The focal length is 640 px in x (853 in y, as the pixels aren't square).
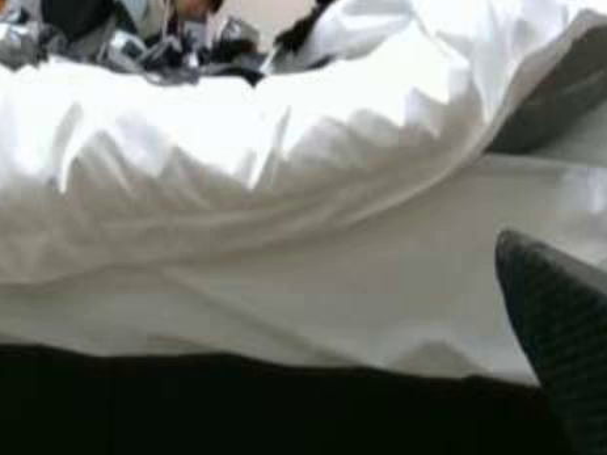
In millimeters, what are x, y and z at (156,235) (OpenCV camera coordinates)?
(-140, 6, 594)

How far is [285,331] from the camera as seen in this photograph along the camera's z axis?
663 millimetres

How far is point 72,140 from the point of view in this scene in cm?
55.2

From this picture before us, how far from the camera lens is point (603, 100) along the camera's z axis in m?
0.926

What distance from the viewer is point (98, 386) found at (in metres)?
0.620

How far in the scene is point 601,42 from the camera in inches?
34.22

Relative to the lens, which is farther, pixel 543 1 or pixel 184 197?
pixel 543 1

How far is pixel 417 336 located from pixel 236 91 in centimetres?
28.0

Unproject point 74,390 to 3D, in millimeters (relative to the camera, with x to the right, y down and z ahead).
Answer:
(-232, 124, 611)

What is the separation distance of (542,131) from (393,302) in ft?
1.051

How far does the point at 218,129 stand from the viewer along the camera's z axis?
61.3 centimetres

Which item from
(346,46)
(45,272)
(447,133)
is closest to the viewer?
(45,272)

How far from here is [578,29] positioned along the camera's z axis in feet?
2.691

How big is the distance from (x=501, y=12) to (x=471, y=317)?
0.269 m

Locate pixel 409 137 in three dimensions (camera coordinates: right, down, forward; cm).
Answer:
(10.4, -6.8, 68.1)

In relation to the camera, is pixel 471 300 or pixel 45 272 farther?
pixel 471 300

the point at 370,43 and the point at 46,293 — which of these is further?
the point at 370,43

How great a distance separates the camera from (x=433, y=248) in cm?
72.5

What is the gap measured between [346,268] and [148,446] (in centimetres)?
25.1

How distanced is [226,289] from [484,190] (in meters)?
0.307

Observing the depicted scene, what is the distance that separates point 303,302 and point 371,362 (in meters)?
0.093

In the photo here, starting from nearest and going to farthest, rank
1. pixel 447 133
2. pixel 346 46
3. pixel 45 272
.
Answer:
1. pixel 45 272
2. pixel 447 133
3. pixel 346 46

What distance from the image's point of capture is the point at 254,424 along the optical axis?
2.246 feet
